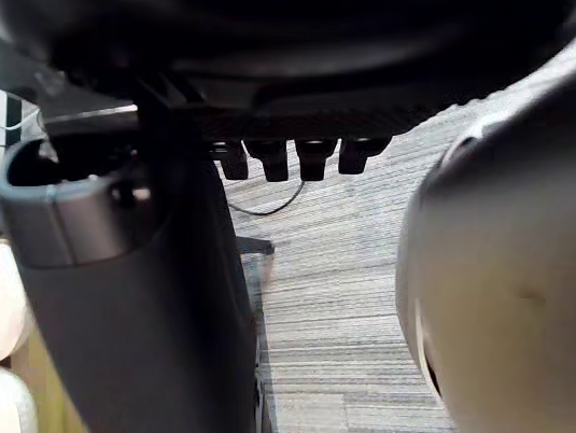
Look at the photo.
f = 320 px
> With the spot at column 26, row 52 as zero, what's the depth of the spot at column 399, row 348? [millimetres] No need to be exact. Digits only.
509
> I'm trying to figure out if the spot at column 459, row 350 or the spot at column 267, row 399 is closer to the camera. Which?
spot at column 459, row 350
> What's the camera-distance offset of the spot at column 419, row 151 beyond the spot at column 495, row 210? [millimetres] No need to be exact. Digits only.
488
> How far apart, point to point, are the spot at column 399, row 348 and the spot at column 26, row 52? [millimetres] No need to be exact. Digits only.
605
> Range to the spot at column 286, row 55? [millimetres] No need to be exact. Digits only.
47
